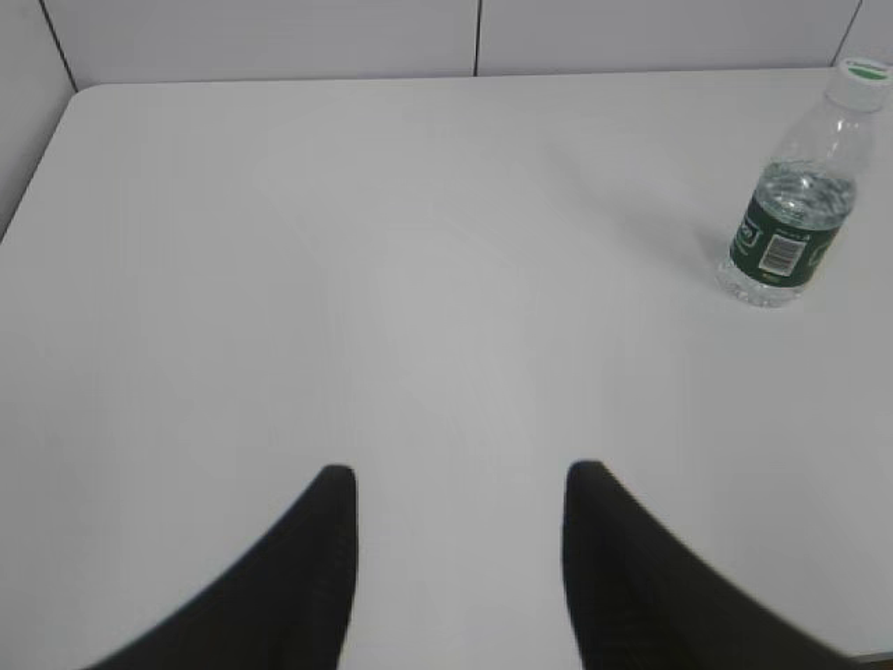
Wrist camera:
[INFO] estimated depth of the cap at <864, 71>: 42.3 centimetres
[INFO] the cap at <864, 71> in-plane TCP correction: 25.0 centimetres right, then 6.1 centimetres up
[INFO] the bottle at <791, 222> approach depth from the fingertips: 35.6 centimetres
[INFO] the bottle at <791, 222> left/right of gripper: right
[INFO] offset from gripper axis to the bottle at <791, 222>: 22.6 centimetres right, then 3.5 centimetres down
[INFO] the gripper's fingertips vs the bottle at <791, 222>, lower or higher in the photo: lower
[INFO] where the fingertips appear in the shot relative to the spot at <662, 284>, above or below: below
